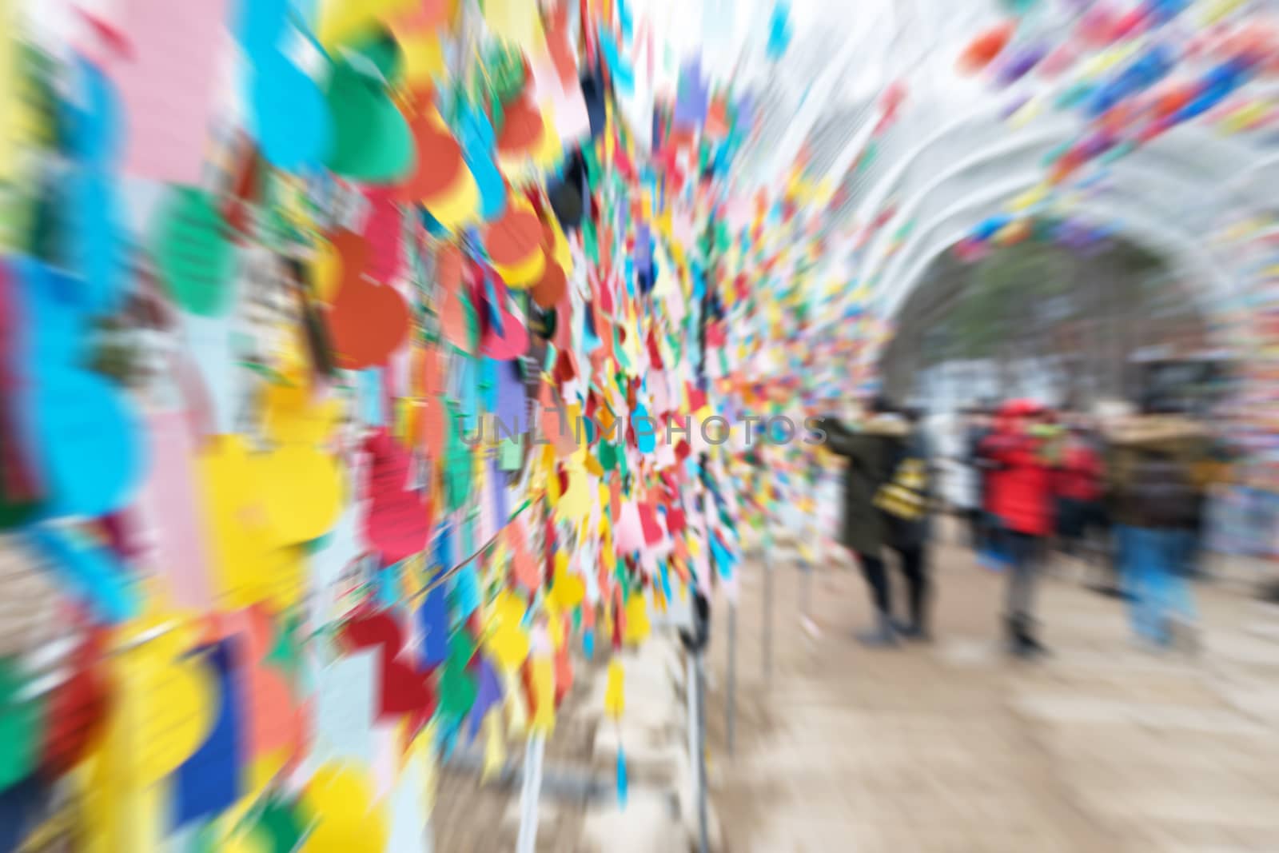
Q: What distance separates the backpack seen at (x=905, y=488) from the camera, in cm?
A: 385
Q: Not the pixel distance, the real one: how far is the person in red jacket seen at (x=1021, y=511) from the backpack seen at (x=905, y=488), in cm?
A: 90
Q: Work out how long the backpack seen at (x=905, y=488) is. (in cm)
A: 42
Q: Can you estimate how wide the backpack seen at (x=905, y=488) actually is, in cm?
A: 24
